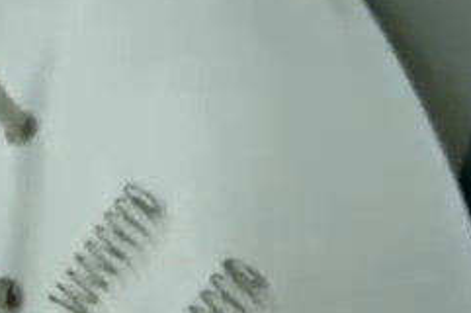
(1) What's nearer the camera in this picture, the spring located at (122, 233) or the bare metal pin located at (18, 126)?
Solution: the spring
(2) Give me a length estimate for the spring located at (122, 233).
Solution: 0.054 metres
